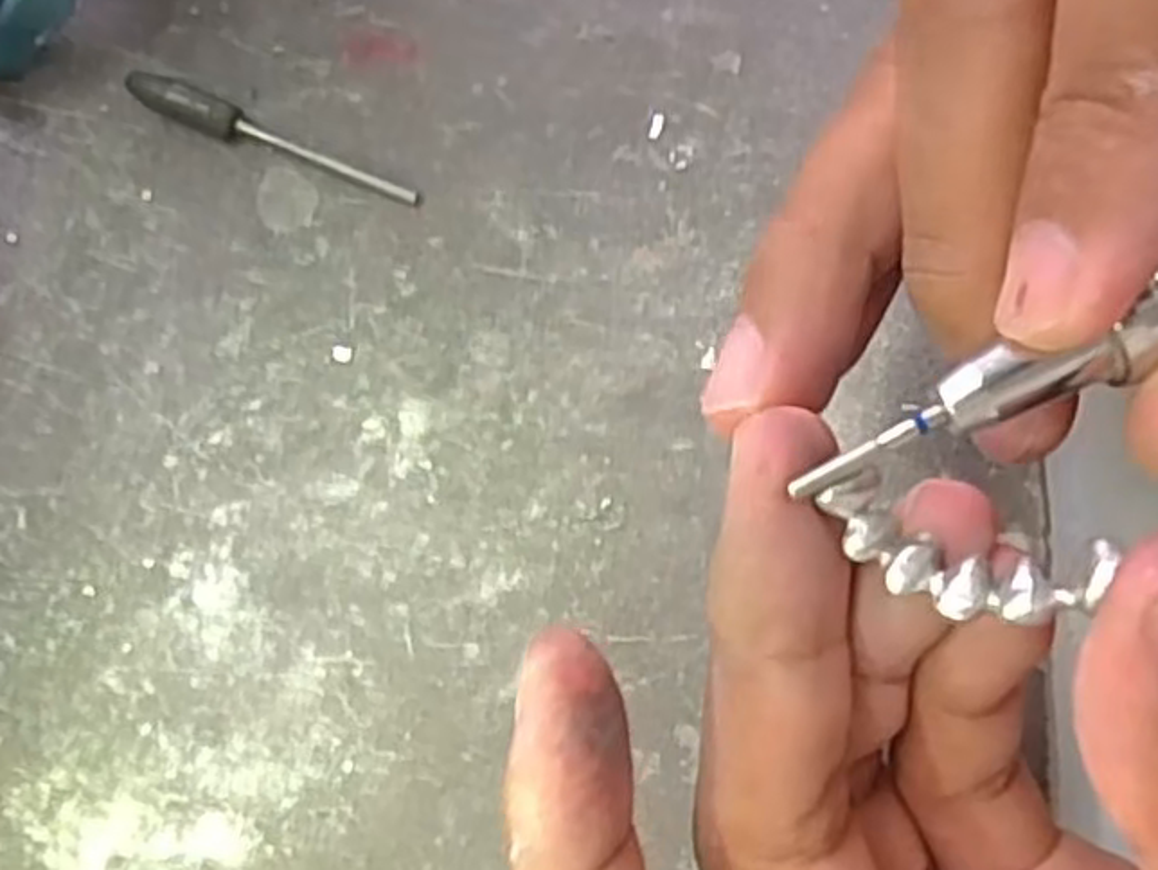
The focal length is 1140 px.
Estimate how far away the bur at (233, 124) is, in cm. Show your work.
Opposite edges: (125, 77), (412, 206)
Actual size ≈ 5.4 cm
Size in pixels = sqrt((412 - 125)^2 + (206 - 77)^2) = 315 px
Depth = focal length * actual size / size in pixels = 1140 * 5.4 / 315 = 19.5 cm
